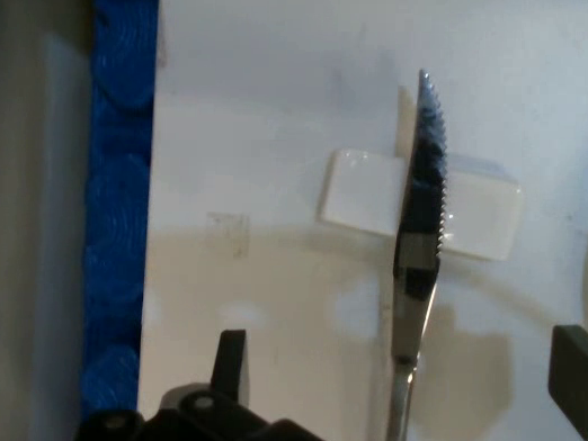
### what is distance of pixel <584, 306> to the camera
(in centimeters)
28.1 cm

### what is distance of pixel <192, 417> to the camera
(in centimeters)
11.9 cm

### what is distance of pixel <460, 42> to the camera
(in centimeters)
28.4 cm

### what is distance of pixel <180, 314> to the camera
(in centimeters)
30.8 cm

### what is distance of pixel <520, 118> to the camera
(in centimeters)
28.1 cm

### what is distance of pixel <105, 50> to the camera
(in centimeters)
54.2 cm

